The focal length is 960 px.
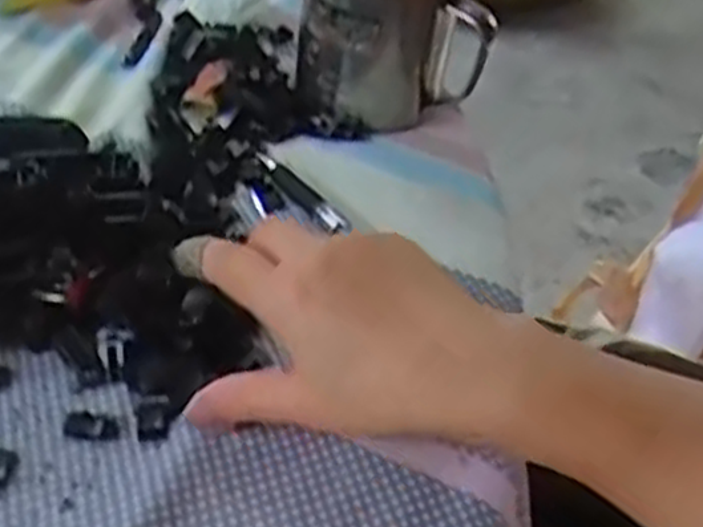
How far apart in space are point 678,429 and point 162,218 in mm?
240

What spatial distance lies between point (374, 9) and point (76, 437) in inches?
11.18

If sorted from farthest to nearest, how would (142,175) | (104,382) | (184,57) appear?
(184,57)
(142,175)
(104,382)

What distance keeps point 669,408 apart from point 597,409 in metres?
0.028

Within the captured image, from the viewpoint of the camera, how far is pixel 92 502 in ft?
1.182

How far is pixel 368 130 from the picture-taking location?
571mm

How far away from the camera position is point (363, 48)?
21.29 inches

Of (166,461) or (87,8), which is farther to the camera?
(87,8)

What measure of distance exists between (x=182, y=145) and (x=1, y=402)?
19.8 centimetres

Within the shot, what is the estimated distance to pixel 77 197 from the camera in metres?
0.441

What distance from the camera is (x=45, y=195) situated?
423mm

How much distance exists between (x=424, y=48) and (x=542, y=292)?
52.05 inches

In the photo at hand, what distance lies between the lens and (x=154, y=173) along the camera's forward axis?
510 mm

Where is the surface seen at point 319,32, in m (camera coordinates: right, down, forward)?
(-0.018, -0.129, 0.544)

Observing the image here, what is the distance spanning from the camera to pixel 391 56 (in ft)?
1.819

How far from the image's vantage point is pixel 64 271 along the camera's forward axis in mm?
420

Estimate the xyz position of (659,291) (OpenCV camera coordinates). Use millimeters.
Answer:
(375, 35, 1198)

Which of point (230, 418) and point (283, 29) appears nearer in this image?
point (230, 418)

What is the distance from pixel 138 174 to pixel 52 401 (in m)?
0.148

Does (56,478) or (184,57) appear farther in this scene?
(184,57)

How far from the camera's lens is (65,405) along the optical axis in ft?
1.296

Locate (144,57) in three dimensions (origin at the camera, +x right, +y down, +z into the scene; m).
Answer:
(-0.128, -0.127, 0.589)

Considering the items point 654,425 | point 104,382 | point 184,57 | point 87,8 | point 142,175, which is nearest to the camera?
point 654,425
